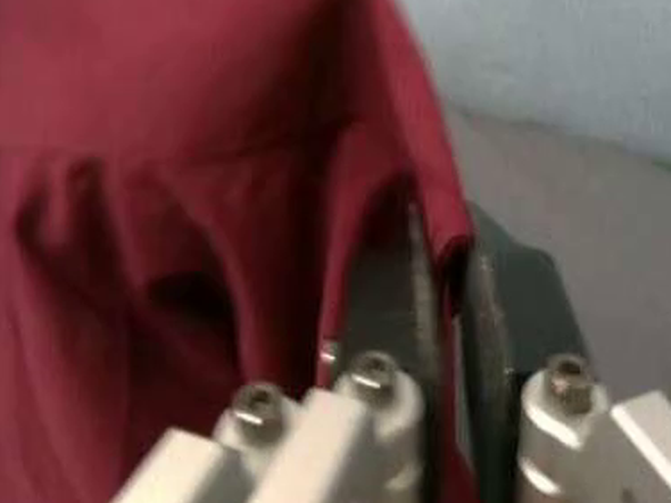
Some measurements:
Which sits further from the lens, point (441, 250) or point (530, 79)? Point (530, 79)
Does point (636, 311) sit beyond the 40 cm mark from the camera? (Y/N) N
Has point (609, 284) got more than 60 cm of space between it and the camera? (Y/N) N
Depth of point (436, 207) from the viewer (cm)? Around 12.8 cm
